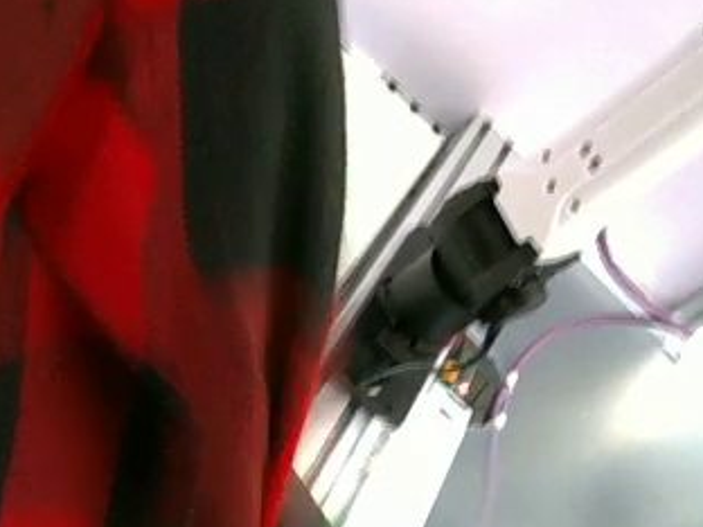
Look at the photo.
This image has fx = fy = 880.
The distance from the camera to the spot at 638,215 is 905 millimetres.
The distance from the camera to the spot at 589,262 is 902 millimetres.
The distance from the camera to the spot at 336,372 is 611 millimetres.
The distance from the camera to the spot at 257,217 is 121 millimetres.
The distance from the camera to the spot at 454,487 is 628 millimetres.
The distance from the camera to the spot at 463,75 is 909 millimetres.
